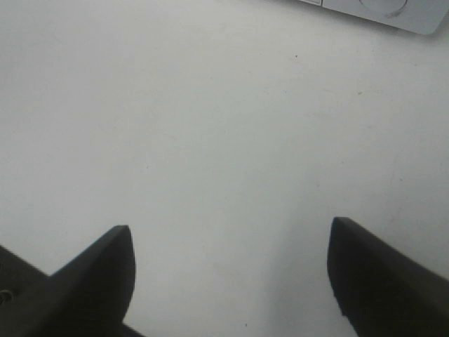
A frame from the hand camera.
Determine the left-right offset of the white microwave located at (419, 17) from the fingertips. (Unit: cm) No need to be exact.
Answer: Right by 15 centimeters.
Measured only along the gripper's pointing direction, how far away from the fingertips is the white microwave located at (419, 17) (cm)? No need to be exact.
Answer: 17 centimeters.
